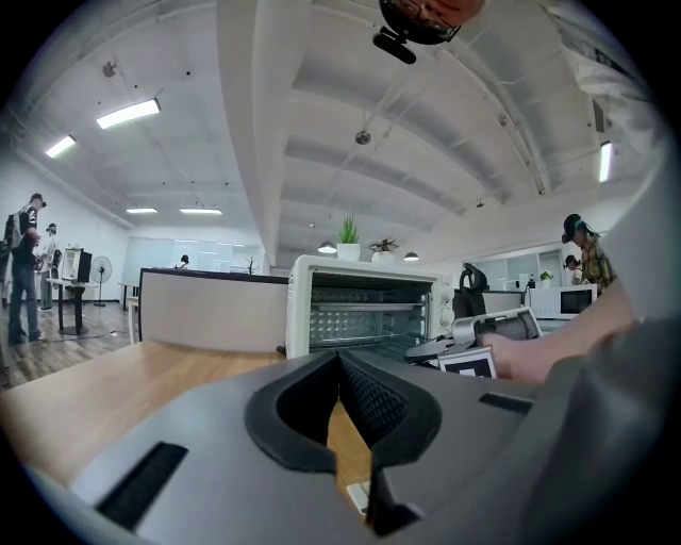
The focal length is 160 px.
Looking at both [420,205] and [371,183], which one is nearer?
[371,183]

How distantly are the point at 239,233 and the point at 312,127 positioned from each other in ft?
11.542

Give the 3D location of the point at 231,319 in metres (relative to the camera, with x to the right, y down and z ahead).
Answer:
(-0.326, 0.145, 0.443)

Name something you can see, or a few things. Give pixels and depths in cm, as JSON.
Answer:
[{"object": "oven", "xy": [362, 308], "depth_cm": 32.9}]

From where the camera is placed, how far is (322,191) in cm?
394.3

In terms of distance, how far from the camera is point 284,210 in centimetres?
461.6

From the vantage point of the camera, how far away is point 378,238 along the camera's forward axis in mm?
6112

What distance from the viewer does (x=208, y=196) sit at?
351.5cm

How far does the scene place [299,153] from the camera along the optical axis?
2.720 meters

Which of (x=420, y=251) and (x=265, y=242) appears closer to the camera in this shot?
(x=265, y=242)

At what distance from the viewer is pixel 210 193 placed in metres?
3.488

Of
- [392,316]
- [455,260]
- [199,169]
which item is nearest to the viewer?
[392,316]

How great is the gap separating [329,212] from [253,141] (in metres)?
3.869

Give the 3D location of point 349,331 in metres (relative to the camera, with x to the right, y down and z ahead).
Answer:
(0.048, 0.200, 0.534)

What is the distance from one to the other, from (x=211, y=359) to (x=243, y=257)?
185.64 inches

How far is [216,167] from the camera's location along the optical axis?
8.903 ft

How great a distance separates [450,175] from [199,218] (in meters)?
6.846

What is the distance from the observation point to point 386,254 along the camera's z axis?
378 mm
